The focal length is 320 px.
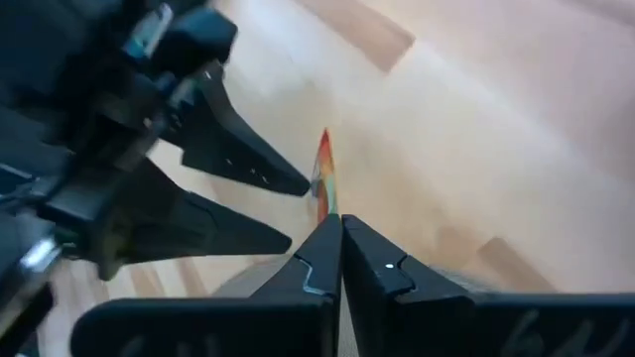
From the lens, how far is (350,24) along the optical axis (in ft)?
0.651

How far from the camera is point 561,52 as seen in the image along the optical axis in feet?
0.435

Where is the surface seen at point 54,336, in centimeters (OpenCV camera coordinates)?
(-31.9, 19.5, 39.1)

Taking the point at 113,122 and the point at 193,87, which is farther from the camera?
the point at 193,87

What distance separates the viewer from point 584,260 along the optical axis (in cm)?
11.9

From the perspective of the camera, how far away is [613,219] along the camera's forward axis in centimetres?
11.6

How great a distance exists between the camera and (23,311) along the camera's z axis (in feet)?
0.324

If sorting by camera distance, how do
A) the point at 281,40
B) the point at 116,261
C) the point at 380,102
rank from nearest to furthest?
the point at 116,261
the point at 380,102
the point at 281,40

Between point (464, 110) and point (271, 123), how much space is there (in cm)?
12.6

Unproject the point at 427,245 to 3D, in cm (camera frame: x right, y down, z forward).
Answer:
(5.3, 3.2, 15.2)

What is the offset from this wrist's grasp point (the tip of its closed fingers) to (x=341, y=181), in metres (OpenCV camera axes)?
(0.004, -0.016, 0.076)

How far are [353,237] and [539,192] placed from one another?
0.092 metres

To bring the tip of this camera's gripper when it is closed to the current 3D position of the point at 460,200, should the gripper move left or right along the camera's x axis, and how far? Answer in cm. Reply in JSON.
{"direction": "right", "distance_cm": 5.6}

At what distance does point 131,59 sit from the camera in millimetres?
135

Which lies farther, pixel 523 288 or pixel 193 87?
pixel 193 87

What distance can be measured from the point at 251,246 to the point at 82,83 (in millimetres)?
91

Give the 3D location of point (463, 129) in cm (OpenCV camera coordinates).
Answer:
(6.9, -2.3, 15.1)

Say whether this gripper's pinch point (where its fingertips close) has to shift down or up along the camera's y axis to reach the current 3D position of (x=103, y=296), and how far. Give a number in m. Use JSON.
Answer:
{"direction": "down", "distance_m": 0.104}

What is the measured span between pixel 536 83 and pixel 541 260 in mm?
73

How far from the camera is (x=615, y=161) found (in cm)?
11.8

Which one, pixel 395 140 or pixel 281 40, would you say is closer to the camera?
pixel 395 140

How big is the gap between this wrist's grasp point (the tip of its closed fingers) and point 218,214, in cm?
5.8

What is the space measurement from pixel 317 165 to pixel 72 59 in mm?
124

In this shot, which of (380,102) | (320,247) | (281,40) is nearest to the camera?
(320,247)

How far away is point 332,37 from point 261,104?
0.069 m

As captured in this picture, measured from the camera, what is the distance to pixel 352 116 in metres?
0.187

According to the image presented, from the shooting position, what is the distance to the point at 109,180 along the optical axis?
0.365ft
